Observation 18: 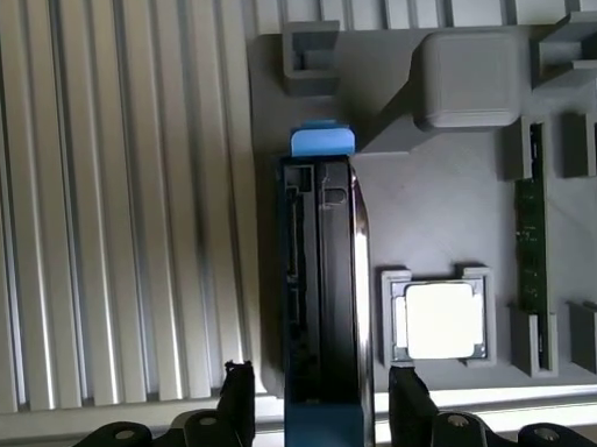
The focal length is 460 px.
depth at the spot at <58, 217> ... 10.7 inches.
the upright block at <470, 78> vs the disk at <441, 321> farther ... The disk.
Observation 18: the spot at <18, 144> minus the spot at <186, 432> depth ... 6.8 inches.
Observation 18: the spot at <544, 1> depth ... 10.7 inches.
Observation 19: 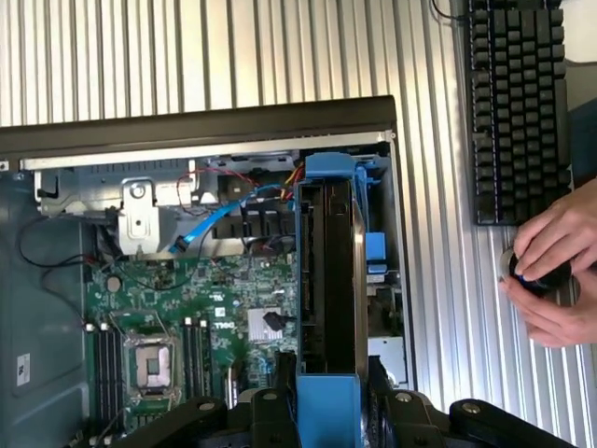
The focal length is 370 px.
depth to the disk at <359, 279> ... 4.7 inches.
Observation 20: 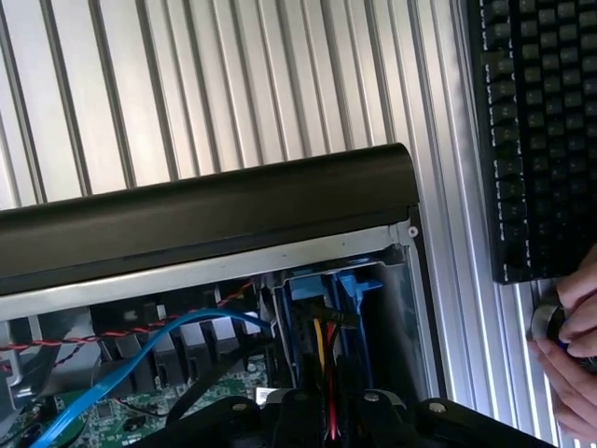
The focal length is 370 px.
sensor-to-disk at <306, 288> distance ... 7.2 inches.
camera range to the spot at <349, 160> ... 6.8 inches.
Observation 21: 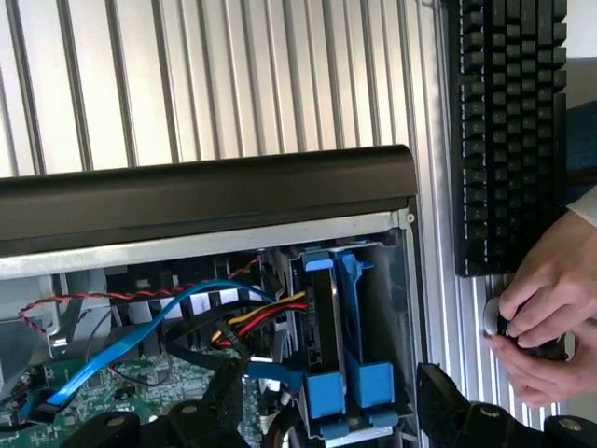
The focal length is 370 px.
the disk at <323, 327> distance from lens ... 8.8 inches.
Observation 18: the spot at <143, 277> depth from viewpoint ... 10.8 inches.
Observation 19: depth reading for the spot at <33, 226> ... 16.2 inches.
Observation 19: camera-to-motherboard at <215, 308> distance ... 19.5 inches.
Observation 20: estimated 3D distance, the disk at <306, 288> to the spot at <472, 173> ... 9.8 inches.
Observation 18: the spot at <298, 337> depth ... 4.8 inches.
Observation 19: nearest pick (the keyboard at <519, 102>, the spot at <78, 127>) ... The spot at <78, 127>.
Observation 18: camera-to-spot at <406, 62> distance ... 10.5 inches.
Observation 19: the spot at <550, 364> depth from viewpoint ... 19.4 inches.
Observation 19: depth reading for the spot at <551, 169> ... 18.6 inches.
